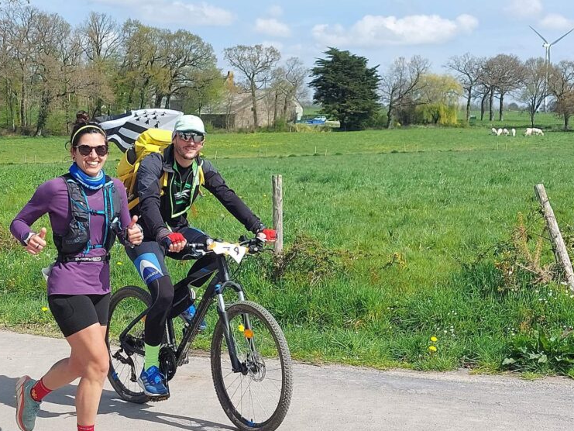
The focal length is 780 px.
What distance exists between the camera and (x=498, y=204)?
15606 mm

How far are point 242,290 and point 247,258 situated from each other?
4.12 meters

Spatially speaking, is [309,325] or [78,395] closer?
[78,395]

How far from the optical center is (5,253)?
35.3 ft

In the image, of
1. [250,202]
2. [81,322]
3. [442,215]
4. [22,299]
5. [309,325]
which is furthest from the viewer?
[250,202]

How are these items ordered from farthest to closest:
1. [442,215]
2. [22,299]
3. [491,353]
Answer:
1. [442,215]
2. [22,299]
3. [491,353]

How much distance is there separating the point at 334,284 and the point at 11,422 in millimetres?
3777

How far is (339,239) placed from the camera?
38.0 ft

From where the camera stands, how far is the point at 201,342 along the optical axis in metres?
7.09

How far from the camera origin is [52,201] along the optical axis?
4.28m

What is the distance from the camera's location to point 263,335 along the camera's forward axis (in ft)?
15.3

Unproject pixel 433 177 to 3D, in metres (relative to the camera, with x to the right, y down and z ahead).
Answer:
(4.47, -1.15, 23.88)

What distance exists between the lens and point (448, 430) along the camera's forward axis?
473 cm

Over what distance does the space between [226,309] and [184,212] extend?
0.87 meters

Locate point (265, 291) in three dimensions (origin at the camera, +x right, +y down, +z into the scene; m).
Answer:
(-0.23, 0.80, 8.25)

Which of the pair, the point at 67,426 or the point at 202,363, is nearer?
the point at 67,426

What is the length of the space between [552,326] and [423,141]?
2583 inches

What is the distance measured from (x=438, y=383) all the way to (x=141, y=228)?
2563 millimetres

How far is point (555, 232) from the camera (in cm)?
779

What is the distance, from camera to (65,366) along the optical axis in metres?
4.53

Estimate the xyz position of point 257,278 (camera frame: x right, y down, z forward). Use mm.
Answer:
(-320, 687, 8529)

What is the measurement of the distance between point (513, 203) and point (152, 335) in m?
11.8

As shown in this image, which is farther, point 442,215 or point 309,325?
point 442,215
